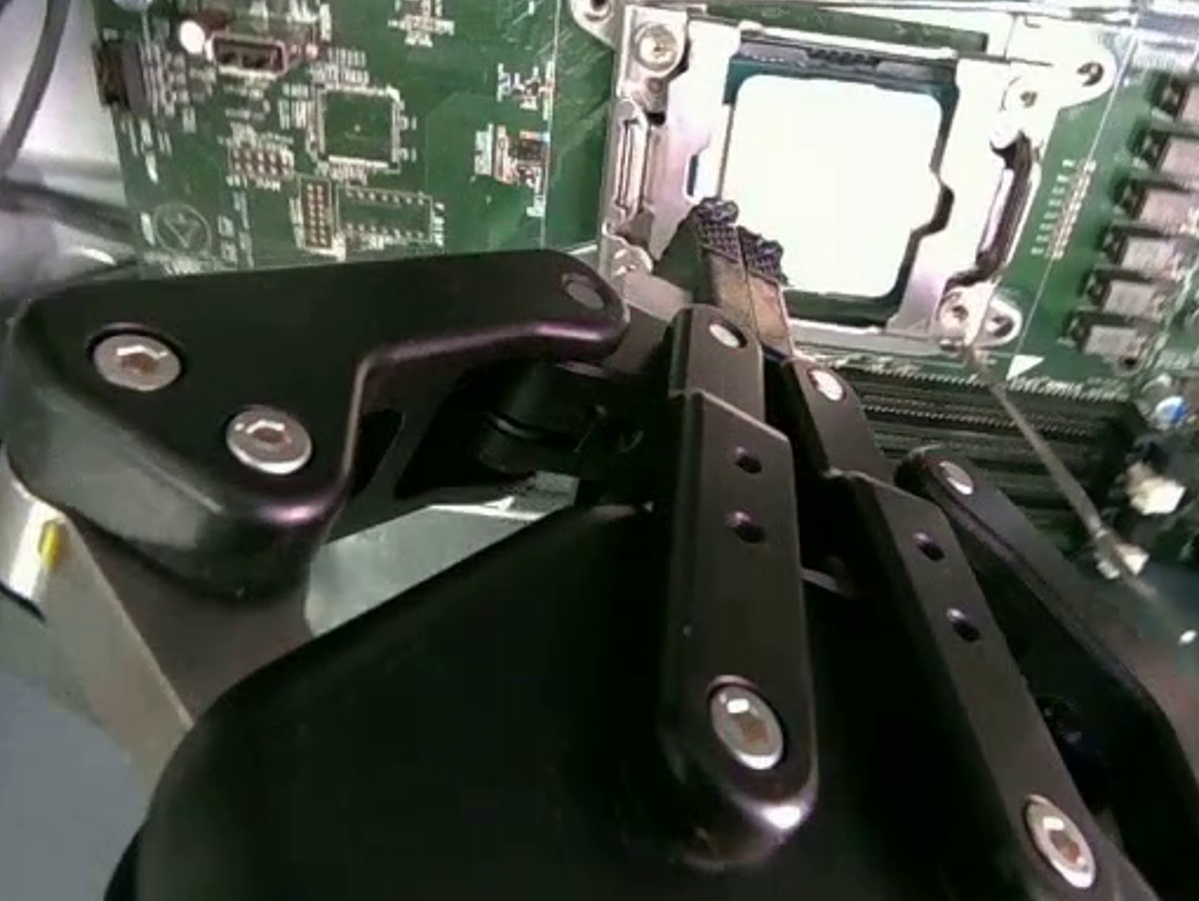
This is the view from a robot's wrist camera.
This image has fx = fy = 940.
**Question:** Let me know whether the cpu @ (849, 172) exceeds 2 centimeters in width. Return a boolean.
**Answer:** true

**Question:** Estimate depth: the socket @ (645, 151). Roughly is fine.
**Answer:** about 18 centimeters

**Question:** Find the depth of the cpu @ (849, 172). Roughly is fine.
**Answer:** about 18 centimeters

